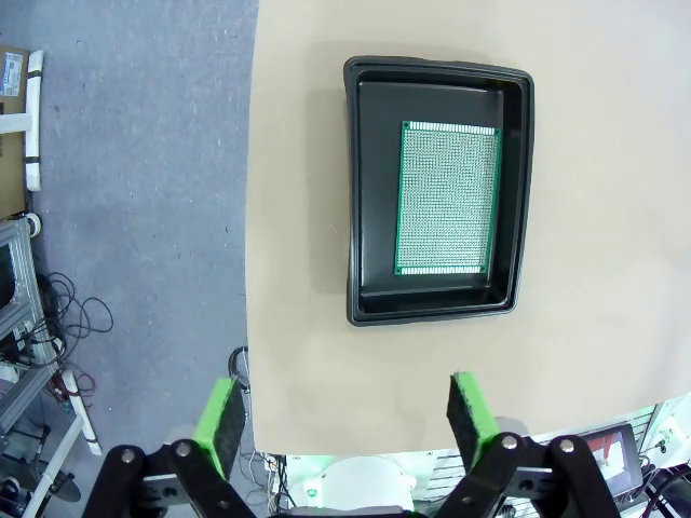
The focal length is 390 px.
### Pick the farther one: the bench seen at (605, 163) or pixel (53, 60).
pixel (53, 60)

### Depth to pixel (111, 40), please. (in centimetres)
approximately 90.6 centimetres

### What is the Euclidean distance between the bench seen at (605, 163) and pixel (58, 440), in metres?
approximately 2.258 metres

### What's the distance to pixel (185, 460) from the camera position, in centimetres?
approximately 9.0 centimetres

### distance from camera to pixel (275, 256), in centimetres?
approximately 29.6 centimetres

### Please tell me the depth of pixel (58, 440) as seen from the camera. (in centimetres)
approximately 142.4 centimetres

